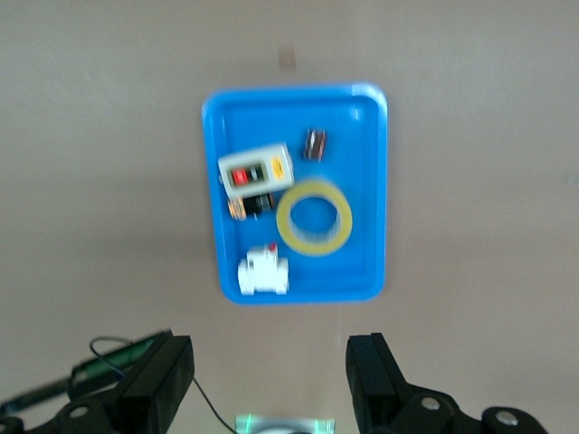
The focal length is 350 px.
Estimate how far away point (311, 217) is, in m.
0.567
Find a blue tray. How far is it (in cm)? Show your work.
Pixel: (244, 119)
Opposite edges: (293, 86), (302, 302)
Size in pixels = √((302 − 293)² + (302 − 86)²) = 216 px
Actual size ≈ 33.2 cm
Distance from the camera = focal length × actual size / size in pixels = 350 × 33.2 / 216 = 53.8 cm
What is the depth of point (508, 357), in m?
0.626
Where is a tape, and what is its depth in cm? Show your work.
Pixel: (312, 244)
Opposite edges: (276, 217), (352, 217)
Size in pixels = 352 − 276 = 76 px
Actual size ≈ 11.1 cm
Distance from the camera = focal length × actual size / size in pixels = 350 × 11.1 / 76 = 51.1 cm
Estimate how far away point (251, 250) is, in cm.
56.1
